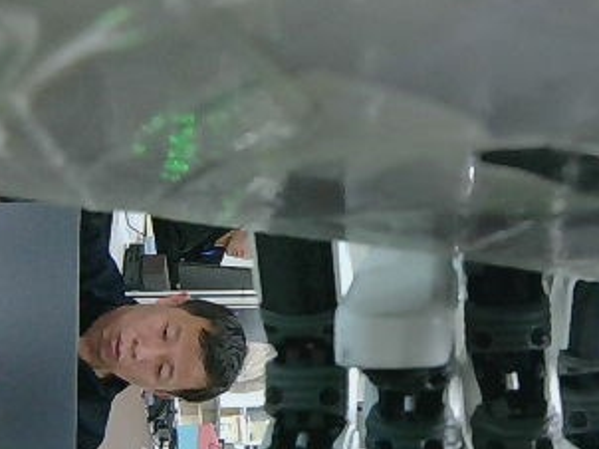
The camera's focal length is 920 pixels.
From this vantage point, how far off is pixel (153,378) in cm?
159 cm
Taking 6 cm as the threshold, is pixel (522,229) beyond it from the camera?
yes
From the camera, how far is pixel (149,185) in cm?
13 cm
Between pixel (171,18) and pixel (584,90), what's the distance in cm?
4 cm
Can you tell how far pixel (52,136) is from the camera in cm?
12 cm
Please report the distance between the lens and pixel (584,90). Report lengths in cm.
10 cm
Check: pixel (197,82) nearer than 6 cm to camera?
no
